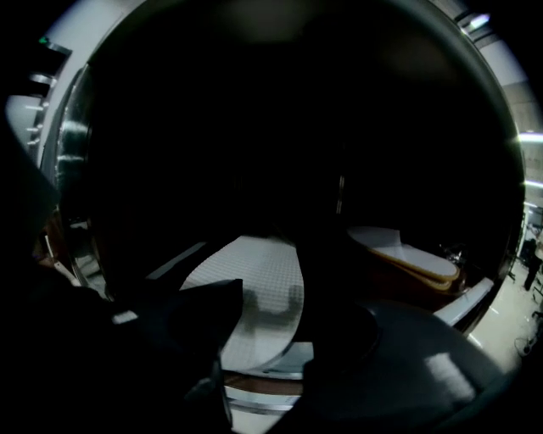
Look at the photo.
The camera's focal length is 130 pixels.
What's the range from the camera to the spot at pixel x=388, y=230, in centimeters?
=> Around 22.7 cm.
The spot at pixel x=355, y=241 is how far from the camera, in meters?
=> 0.254 m or so.
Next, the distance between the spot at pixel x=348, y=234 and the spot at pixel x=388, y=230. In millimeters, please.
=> Around 93 mm.
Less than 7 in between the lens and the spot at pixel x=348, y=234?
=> no
